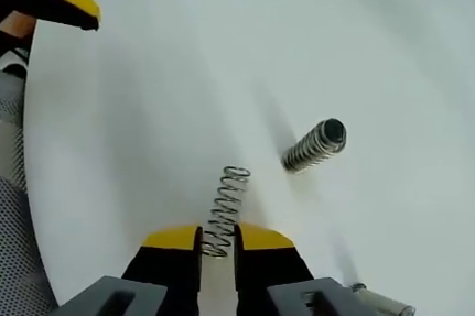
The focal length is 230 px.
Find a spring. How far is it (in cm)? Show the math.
Location: (216, 244)
Edge pixels: (213, 208), (239, 215)
Size in the image = √((239 - 213)² + (215 - 208)²) = 27 px
Real size ≈ 1.5 cm
Depth = focal length · real size / size in the image = 230 · 1.5 / 27 = 12.8 cm
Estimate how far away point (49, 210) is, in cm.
12.9
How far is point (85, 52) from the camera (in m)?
0.18
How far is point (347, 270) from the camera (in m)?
0.11
